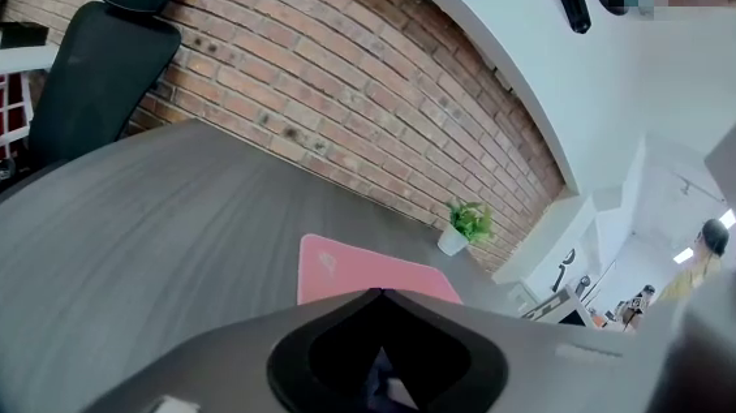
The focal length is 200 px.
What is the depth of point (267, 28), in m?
0.406
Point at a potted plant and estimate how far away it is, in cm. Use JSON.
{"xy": [469, 226], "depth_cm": 66.8}
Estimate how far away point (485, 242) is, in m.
1.048
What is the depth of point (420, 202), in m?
0.796
